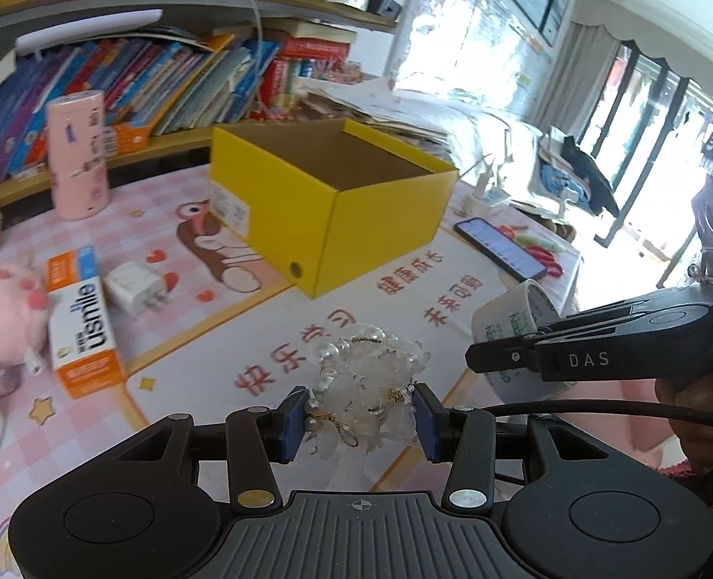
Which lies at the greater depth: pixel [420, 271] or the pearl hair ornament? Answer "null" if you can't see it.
pixel [420, 271]

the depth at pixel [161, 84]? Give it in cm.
49.2 centimeters

